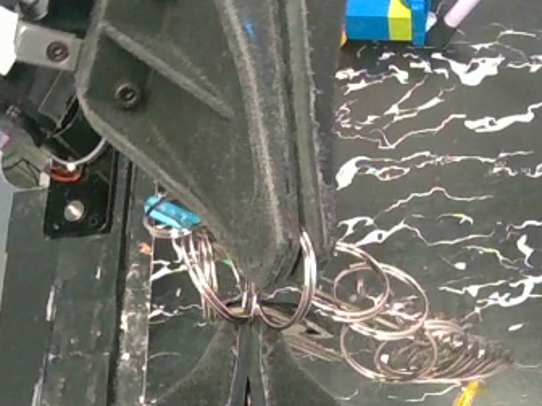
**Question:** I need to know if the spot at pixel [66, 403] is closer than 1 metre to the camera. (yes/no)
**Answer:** Yes

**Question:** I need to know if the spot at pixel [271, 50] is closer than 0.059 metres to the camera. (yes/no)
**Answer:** No

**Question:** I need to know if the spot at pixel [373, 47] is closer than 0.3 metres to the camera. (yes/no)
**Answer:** No

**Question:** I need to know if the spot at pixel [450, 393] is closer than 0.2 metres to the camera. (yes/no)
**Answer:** No

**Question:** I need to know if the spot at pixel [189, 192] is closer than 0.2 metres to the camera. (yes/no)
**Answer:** Yes

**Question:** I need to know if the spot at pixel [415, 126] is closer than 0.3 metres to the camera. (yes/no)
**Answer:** No

